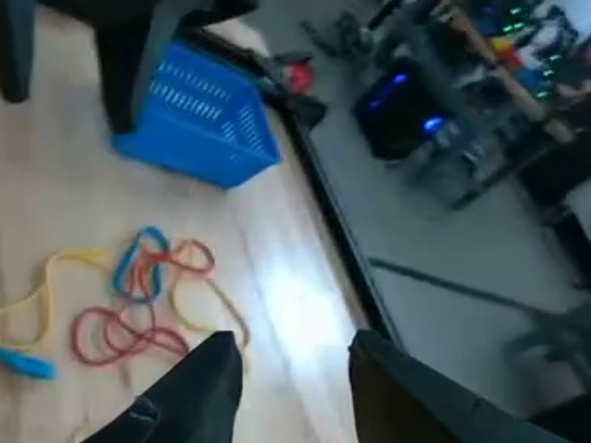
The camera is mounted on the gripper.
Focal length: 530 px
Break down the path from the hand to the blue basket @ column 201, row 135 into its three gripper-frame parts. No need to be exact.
0.05 metres to the left, then 0.00 metres up, then 0.34 metres forward
